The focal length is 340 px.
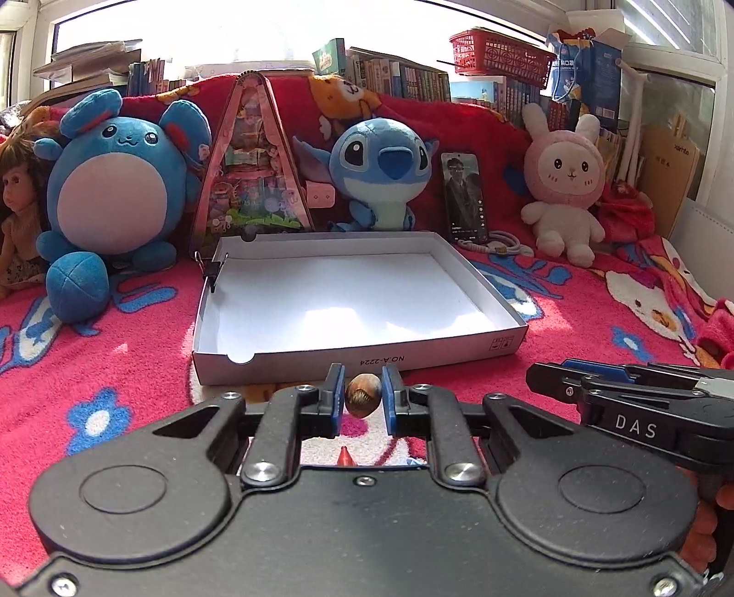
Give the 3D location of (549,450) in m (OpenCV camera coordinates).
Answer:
(0.041, 0.035, 0.061)

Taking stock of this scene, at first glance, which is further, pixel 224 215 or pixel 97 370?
pixel 224 215

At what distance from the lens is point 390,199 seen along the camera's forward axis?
45.4cm

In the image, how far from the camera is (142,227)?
0.34m

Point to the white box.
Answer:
(499, 329)

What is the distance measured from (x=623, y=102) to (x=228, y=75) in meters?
0.85

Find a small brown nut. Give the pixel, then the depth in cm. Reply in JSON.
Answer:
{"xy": [363, 394], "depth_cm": 14.2}

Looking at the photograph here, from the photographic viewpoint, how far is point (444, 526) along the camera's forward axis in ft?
0.15

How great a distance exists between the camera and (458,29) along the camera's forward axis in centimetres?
60.2

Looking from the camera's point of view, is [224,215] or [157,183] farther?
[224,215]

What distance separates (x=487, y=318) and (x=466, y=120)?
369mm

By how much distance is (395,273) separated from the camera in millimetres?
432

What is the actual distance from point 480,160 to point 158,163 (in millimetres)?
516

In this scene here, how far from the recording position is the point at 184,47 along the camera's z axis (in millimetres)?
515

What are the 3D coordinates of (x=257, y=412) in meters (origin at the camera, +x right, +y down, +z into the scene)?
(-0.031, 0.036, 0.092)

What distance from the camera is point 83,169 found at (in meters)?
0.27

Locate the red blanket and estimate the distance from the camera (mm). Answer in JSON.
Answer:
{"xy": [114, 348], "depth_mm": 251}

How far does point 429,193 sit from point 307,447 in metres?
0.46

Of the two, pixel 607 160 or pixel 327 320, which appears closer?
pixel 327 320

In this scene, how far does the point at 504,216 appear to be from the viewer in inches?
23.48
